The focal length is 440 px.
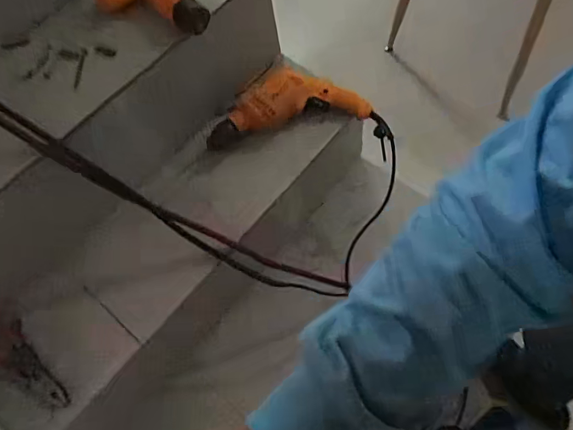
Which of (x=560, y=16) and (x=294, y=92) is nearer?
(x=294, y=92)

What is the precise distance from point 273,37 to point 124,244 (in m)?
0.502

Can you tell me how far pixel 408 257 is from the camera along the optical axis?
268mm

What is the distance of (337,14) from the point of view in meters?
1.723

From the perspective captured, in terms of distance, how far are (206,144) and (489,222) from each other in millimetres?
657

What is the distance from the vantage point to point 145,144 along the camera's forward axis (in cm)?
79.4

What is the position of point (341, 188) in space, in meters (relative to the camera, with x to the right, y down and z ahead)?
(0.137, -0.067, 1.059)

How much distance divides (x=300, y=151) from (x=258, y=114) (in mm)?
118

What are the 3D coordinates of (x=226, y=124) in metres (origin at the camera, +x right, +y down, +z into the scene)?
(-0.109, -0.170, 0.824)

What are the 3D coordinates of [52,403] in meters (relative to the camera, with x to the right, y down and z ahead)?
(-0.359, 0.290, 0.724)

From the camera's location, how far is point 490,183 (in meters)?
0.264

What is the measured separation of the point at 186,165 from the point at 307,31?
1.129 m

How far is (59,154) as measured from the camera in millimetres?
668

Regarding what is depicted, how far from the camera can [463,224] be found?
10.31 inches

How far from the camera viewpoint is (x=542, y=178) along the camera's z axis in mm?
243

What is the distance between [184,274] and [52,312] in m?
0.217

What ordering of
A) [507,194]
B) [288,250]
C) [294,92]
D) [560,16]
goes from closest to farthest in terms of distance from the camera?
[507,194], [294,92], [288,250], [560,16]

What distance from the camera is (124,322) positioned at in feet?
2.544

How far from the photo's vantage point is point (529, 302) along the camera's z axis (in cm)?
25.8

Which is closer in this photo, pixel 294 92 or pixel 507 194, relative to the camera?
pixel 507 194

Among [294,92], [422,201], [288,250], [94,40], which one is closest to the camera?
[94,40]

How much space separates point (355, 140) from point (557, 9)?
979mm

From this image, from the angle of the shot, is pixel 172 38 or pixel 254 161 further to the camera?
pixel 254 161
